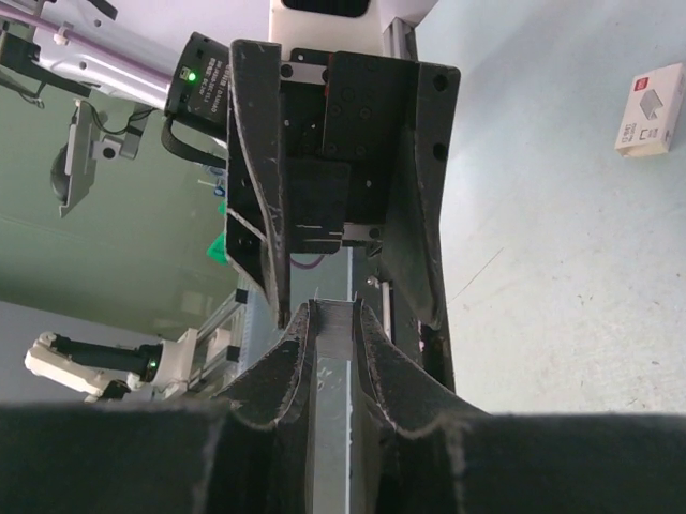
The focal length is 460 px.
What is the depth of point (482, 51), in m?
0.503
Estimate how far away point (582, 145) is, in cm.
35.4
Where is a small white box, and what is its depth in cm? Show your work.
Location: (657, 86)
Opposite edges: (640, 155), (662, 68)
Span in the image = √((662 - 640)² + (155 - 68)²) = 90 px
Actual span ≈ 5.7 cm
Distance from the camera = focal length · actual span / span in the image = 460 · 5.7 / 90 = 29.1 cm
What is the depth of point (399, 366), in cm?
9.0
